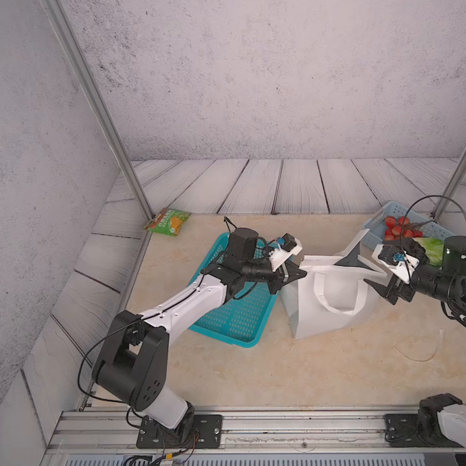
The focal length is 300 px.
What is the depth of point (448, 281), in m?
0.55
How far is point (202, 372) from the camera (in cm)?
85.2
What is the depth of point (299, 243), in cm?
72.8
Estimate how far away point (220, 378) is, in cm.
83.8
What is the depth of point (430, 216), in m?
1.26
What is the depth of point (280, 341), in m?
0.90
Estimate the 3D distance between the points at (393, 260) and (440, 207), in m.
0.81
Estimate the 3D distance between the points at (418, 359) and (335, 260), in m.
0.40
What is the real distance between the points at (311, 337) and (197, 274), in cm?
39.4
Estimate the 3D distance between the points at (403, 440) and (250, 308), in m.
0.53
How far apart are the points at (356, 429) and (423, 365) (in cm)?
25.9
